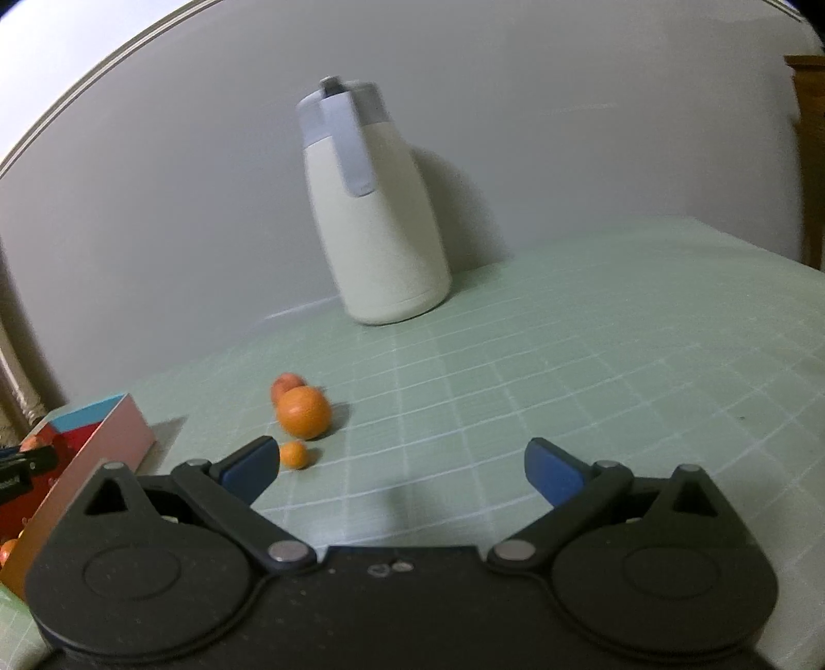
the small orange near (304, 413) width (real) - 0.037 meters
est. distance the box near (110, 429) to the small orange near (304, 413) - 0.193 meters
